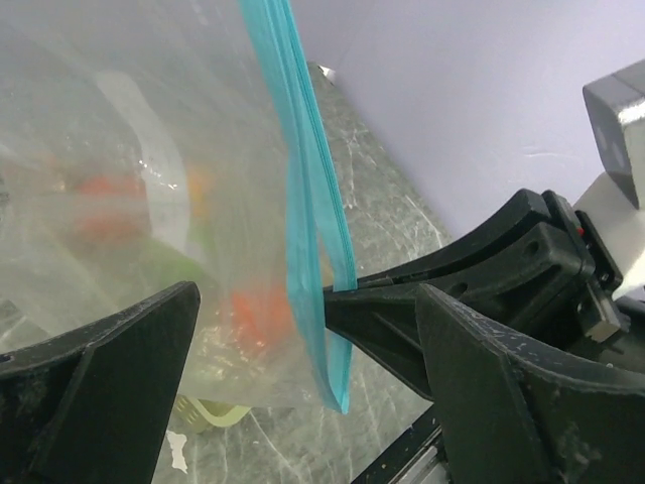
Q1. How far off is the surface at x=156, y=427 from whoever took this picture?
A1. 11.7 centimetres

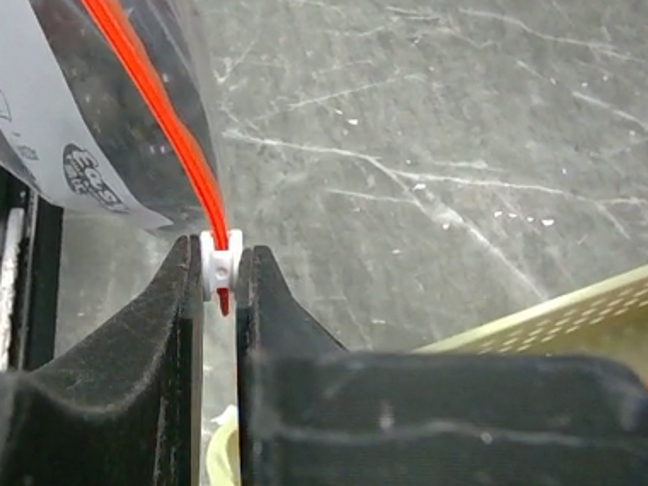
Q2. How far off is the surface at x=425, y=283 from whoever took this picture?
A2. 43.1 centimetres

